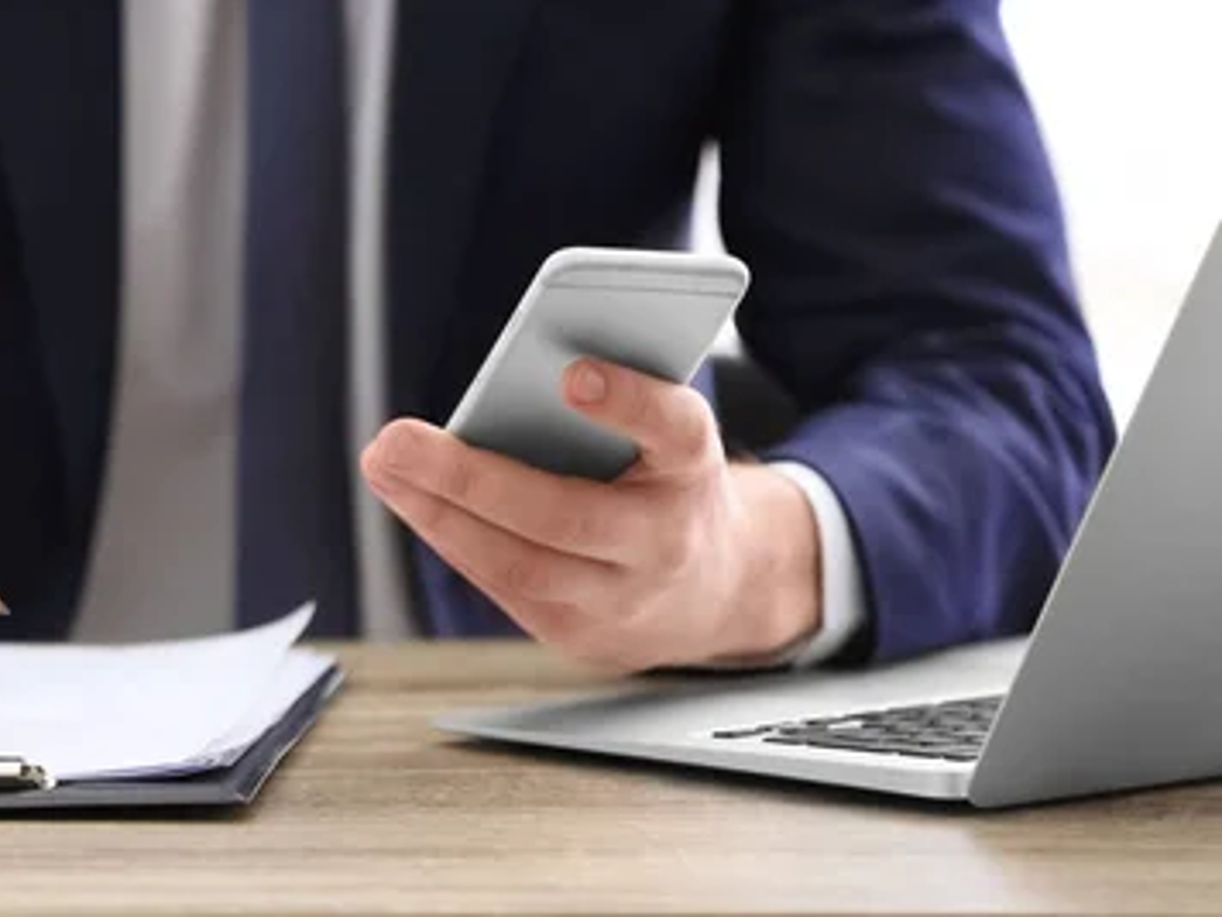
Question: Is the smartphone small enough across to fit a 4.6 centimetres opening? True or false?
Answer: false

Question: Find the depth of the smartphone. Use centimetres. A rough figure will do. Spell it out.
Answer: one hundred forty-seven centimetres

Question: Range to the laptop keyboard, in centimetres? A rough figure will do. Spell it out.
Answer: one hundred fifty-six centimetres

